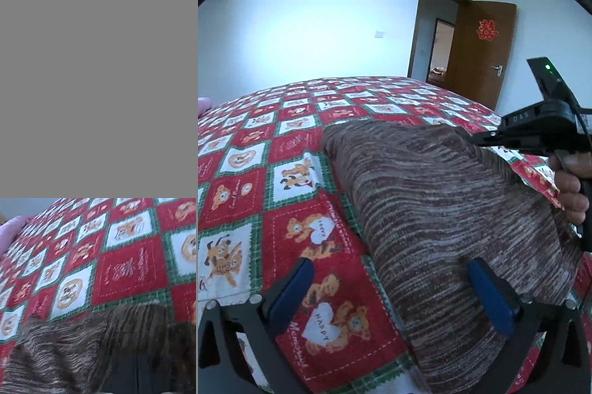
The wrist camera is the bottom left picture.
the brown fabric at pixel (57, 353) depth value - 188 mm
nearer item, the surface at (27, 280) vs the surface at (168, 304) - the surface at (168, 304)
the surface at (42, 231) range from camera - 680 mm
the surface at (68, 288)/the surface at (46, 199) closer to camera - the surface at (68, 288)
the surface at (8, 327) distance from lens - 375 mm
